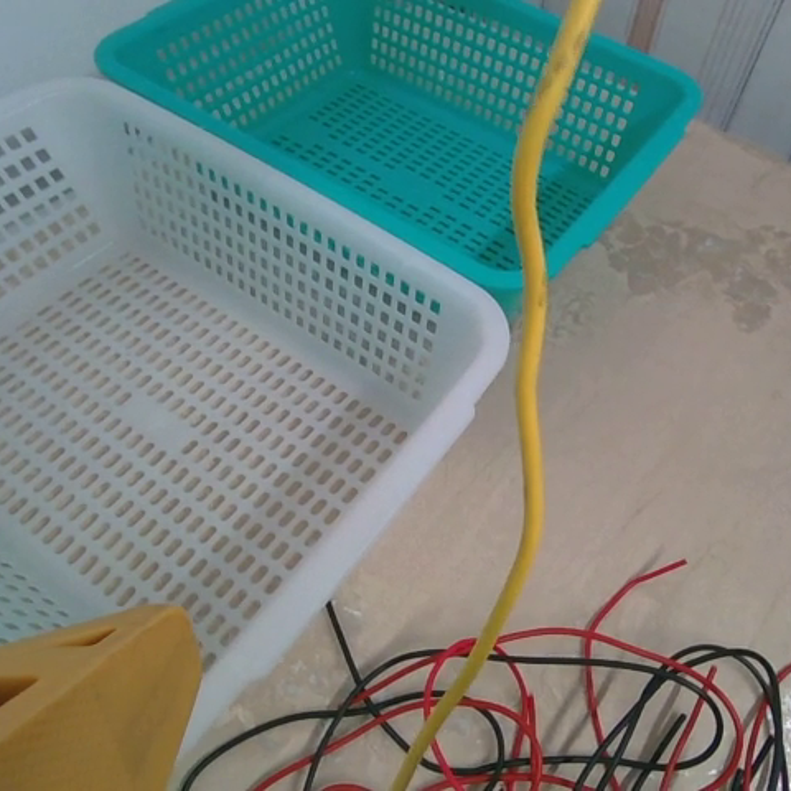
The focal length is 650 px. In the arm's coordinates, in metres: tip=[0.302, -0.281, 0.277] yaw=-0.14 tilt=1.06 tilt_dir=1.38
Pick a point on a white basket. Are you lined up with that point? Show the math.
White basket: pixel (223, 374)
Spot straight below the gripper: (447, 766)
Gap right in the picture: about -0.151 m
Gap up in the picture: about 0.214 m
Picture right, in the arm's axes = (cos(yaw), sin(yaw)) = (cos(-0.14), sin(-0.14)) = (0.990, -0.140)
Picture up, in the arm's axes = (-sin(yaw), cos(yaw)) = (0.140, 0.990)
Move = gap right * picture right + gap up * picture up = -0.151 * (0.990, -0.140) + 0.214 * (0.140, 0.990) = (-0.120, 0.233) m
Target = tip + move = (0.302, -0.281) + (-0.120, 0.233) = (0.182, -0.048) m
Distance to move = sqrt((-0.120)^2 + 0.233^2) = 0.262 m
Lined up (within 0.02 m)? 0.262 >= 0.02, so no
